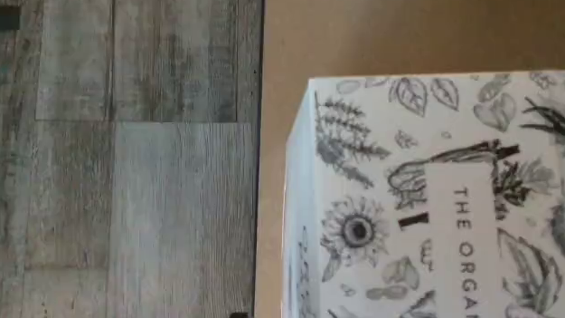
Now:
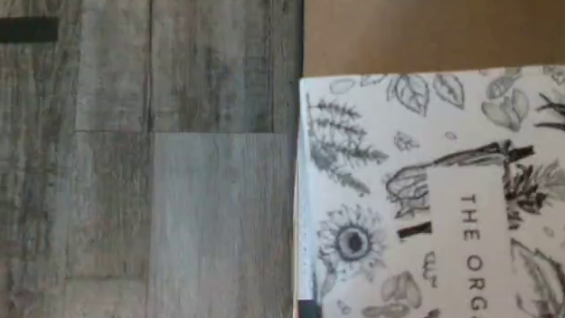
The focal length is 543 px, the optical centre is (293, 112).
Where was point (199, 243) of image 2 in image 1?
[161, 232]
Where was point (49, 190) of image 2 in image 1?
[9, 180]
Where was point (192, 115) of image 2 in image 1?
[155, 104]
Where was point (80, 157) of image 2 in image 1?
[40, 146]
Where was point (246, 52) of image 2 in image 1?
[210, 41]
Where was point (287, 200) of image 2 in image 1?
[251, 190]
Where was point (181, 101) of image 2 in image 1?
[144, 91]
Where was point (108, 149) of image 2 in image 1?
[69, 139]
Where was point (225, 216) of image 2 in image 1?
[187, 205]
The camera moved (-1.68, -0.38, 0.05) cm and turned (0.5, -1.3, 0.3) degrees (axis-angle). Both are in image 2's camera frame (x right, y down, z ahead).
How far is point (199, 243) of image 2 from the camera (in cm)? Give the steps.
Same point in image 1: (161, 232)
Lens distortion: small
With the camera's turn undone = (161, 232) rotated by (-0.5, 1.3, -0.3) degrees = (174, 237)
Disparity in x = 174 - 199 = -25 px
Pixels from centre = 174 - 293 = -119 px
Depth = (focal length * move right - pixels from centre * move ahead) / disparity = (543 * (-1.68) - (-119) * 0.05) / (-25) = (-912.24 - (-5.95)) / (-25) = -906.29 / (-25) = 36.3 cm
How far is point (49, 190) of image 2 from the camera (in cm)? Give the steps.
Same point in image 1: (9, 180)
Lens distortion: small
With the camera's turn undone = (9, 180) rotated by (-0.5, 1.3, -0.3) degrees = (25, 185)
Disparity in x = 25 - 49 = -24 px
Pixels from centre = 25 - 293 = -268 px
Depth = (focal length * move right - pixels from centre * move ahead) / disparity = (543 * (-1.68) - (-268) * 0.05) / (-24) = (-912.24 - (-13.4)) / (-24) = -898.84 / (-24) = 37.5 cm
